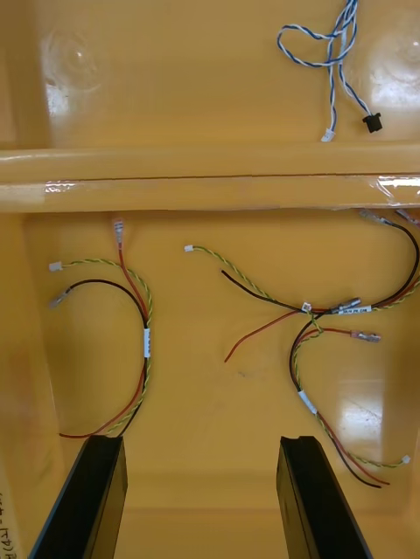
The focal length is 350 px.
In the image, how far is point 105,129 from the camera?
0.732 ft

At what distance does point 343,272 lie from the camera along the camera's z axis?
24.4 centimetres

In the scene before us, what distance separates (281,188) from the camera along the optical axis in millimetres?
170

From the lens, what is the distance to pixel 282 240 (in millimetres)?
239

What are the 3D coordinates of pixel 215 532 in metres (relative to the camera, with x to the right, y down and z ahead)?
(0.011, 0.216, 0.291)

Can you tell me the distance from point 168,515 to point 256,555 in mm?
81

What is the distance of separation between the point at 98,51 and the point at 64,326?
0.188 meters

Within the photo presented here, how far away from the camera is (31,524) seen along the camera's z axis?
0.247m

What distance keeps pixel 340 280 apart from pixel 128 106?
18.5 cm

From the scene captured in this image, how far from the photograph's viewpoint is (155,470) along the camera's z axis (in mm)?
295

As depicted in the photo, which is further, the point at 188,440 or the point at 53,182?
the point at 188,440

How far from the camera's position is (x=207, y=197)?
0.172 m

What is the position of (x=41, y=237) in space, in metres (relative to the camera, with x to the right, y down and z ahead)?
(-0.113, -0.030, 0.242)

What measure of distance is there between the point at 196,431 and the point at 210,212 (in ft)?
0.584

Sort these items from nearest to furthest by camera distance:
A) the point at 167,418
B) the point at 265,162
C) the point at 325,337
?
the point at 265,162
the point at 325,337
the point at 167,418

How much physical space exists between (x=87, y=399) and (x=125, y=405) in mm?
31

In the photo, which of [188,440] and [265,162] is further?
[188,440]

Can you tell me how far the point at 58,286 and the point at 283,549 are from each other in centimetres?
27.5

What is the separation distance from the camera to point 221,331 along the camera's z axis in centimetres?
25.8

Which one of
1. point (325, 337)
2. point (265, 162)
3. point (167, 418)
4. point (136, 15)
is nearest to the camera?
point (265, 162)

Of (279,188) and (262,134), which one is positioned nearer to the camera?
(279,188)

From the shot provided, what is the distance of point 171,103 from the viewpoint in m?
0.218

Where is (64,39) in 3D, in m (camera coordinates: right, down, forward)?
(-0.085, -0.147, 0.210)
